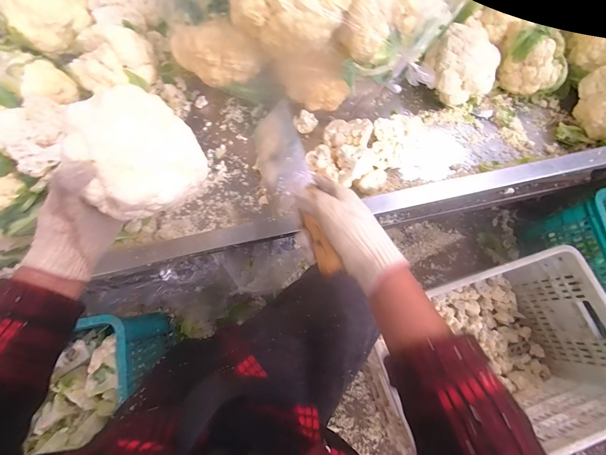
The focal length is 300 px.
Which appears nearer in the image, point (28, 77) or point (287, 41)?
point (287, 41)

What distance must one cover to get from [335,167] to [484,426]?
417 millimetres

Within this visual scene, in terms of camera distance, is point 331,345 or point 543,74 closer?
point 331,345

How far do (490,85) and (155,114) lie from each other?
2.011 ft

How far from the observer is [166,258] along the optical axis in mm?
468

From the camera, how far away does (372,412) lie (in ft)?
2.620

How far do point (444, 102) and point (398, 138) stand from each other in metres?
0.153

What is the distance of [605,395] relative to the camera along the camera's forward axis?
2.145 ft

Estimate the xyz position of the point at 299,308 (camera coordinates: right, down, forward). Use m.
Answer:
(-0.005, 0.114, 0.422)

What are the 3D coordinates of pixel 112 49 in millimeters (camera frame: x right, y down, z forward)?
(-345, -323, 545)

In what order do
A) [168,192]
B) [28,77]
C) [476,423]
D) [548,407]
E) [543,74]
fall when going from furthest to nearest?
[548,407] → [543,74] → [28,77] → [168,192] → [476,423]

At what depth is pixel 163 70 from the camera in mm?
640

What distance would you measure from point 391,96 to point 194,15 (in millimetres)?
412

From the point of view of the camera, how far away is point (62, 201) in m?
0.328

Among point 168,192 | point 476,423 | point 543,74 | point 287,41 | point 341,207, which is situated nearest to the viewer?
point 476,423

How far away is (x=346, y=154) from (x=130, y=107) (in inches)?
12.93

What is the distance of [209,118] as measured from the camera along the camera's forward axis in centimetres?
63.2

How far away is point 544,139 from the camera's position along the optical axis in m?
0.621

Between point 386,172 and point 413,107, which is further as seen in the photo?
point 413,107

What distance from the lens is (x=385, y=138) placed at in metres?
0.560

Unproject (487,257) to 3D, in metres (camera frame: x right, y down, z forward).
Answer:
(0.588, 0.096, 0.957)

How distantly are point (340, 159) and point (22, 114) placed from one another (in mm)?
508

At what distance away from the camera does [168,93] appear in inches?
24.40
